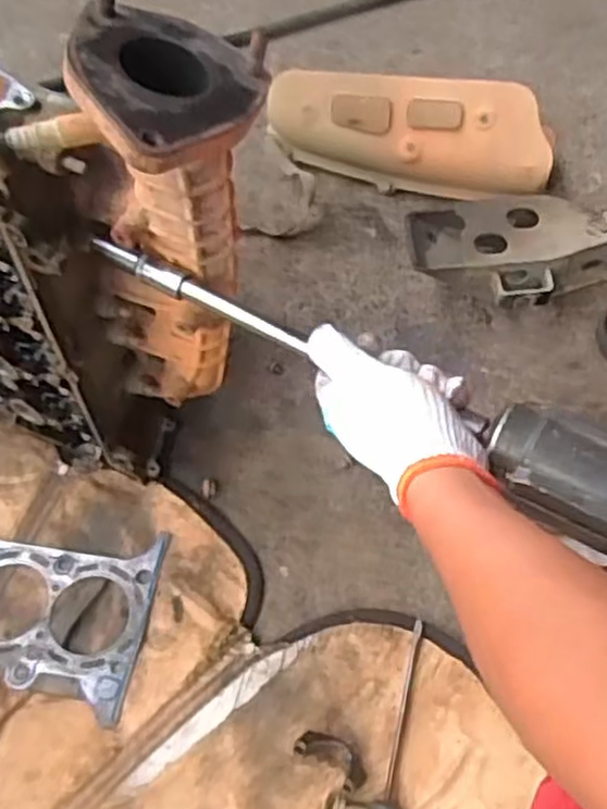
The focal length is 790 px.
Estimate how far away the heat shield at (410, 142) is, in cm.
88.6
